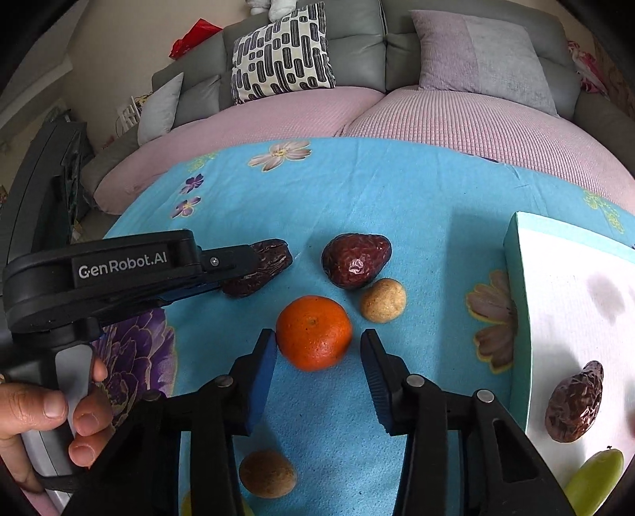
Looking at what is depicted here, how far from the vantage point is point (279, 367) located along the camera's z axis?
12.3cm

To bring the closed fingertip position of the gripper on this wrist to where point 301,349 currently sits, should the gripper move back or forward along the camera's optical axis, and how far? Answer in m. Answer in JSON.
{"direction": "back", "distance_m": 0.023}

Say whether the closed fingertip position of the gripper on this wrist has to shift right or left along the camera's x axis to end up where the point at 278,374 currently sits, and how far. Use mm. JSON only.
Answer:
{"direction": "left", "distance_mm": 21}

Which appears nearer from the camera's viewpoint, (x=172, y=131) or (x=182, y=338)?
(x=182, y=338)

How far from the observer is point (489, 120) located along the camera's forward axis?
0.862ft

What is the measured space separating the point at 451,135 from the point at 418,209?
197 millimetres

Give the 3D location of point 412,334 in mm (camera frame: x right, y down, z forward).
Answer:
(51, 33, 119)

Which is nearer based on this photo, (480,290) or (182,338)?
(480,290)

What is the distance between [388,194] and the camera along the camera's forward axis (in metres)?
0.19

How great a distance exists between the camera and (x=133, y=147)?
3.485 feet

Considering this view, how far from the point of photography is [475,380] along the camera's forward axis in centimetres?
9.4

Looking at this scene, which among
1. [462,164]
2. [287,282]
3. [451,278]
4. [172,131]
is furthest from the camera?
[172,131]

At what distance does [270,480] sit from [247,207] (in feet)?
0.72

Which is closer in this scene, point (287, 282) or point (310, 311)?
point (310, 311)

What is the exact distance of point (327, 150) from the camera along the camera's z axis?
262 millimetres

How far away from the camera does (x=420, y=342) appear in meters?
0.12

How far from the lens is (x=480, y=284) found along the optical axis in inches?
4.95

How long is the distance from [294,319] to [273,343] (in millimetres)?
16

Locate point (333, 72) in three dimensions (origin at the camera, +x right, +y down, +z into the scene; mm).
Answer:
(59, -666, 606)

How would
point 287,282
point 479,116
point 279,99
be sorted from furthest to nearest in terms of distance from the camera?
1. point 279,99
2. point 479,116
3. point 287,282

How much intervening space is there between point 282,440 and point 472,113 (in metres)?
0.50

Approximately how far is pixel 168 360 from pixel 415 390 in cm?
15.2

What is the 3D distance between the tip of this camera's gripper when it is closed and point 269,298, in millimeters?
45

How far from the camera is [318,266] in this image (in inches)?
6.40

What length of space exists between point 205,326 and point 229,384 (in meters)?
0.09

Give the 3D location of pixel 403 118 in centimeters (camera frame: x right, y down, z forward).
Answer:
(13.9, -24.6, 31.4)

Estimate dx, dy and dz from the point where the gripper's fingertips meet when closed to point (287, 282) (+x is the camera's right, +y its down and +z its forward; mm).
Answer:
(-20, -31, 31)
